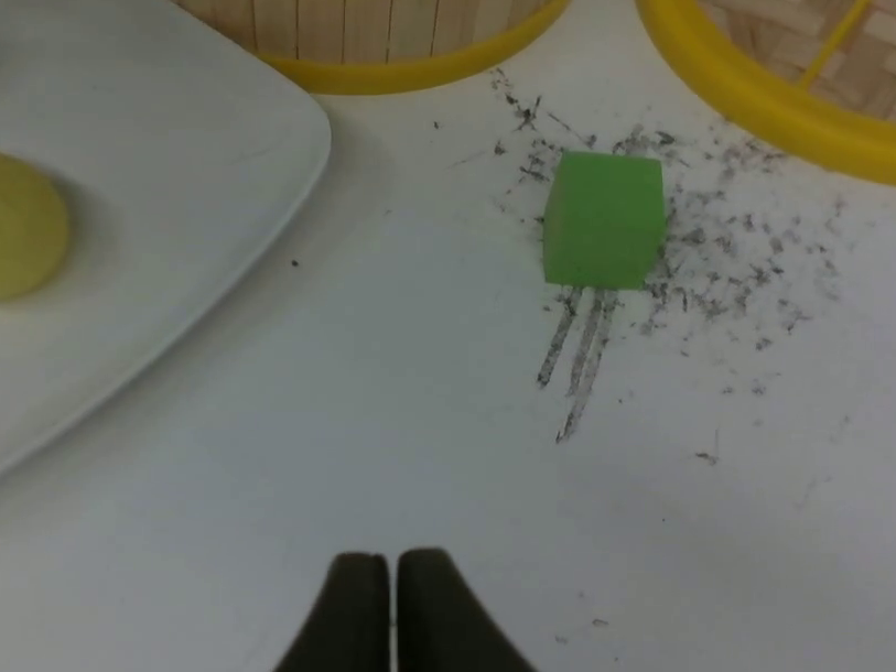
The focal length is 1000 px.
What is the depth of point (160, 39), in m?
0.408
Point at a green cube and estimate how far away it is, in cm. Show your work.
Location: (604, 216)
Edges: (598, 288), (611, 155)
Size in the image = √((611 - 598)² + (288 - 155)²) = 134 px
Actual size ≈ 4.7 cm
Distance from the camera = focal length · actual size / size in the image = 1000 · 4.7 / 134 = 35.1 cm
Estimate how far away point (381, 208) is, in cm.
38.4
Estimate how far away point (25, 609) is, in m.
0.300
